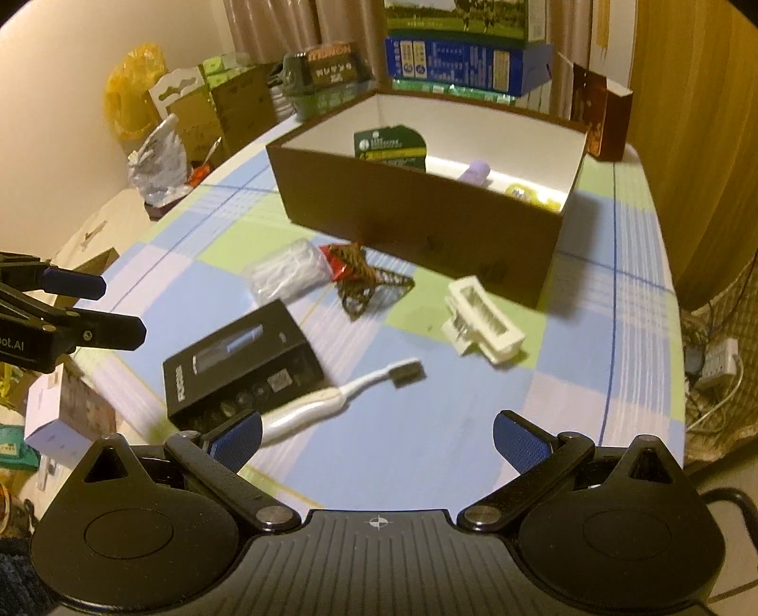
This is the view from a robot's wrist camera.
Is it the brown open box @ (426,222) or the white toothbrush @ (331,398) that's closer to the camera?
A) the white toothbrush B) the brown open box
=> A) the white toothbrush
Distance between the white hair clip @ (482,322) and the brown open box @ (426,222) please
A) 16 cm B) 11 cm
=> B) 11 cm
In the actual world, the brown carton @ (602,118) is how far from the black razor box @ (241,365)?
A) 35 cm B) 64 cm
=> B) 64 cm
